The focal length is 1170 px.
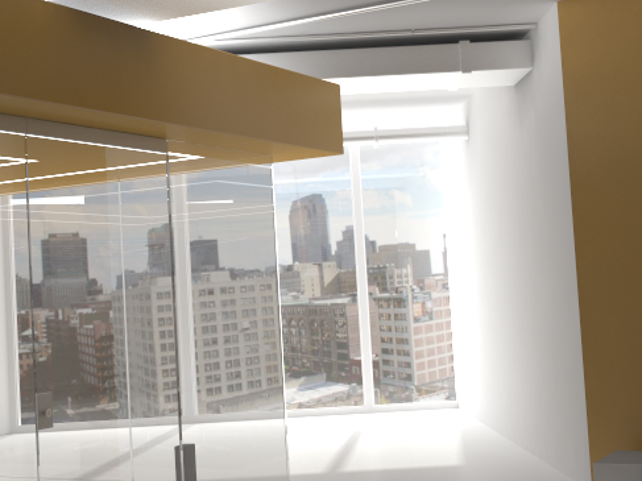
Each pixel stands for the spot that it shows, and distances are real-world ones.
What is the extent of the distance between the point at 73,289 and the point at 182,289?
139 centimetres

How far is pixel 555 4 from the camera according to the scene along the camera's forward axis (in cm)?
1091

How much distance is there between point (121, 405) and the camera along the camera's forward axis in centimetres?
902

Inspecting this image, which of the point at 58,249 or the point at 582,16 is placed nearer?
the point at 58,249

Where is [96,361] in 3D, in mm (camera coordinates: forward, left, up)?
(8793, 1689, -913)

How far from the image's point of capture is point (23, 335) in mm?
8111

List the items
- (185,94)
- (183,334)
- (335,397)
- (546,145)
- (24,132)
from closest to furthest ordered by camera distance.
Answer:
(24,132) < (185,94) < (183,334) < (546,145) < (335,397)

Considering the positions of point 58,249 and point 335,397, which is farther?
point 335,397

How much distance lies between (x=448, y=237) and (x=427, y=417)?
116 inches

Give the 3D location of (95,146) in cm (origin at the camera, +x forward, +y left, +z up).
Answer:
(896, 174, 72)

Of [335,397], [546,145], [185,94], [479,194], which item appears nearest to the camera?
[185,94]

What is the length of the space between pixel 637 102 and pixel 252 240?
370 centimetres

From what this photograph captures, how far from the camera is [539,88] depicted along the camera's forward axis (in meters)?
11.8

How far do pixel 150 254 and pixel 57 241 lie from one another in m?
1.14

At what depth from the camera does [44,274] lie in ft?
27.4

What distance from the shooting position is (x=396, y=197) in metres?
18.8

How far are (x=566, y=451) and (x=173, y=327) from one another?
4.29 metres

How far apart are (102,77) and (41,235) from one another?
3.98 ft

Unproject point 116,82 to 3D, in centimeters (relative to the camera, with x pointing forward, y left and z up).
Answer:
(843, 148, 115)

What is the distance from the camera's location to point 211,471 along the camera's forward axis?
10023 millimetres

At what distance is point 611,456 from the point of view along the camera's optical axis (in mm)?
9912

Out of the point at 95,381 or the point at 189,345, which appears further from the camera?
the point at 189,345

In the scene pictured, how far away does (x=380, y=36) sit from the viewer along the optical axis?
1171 centimetres
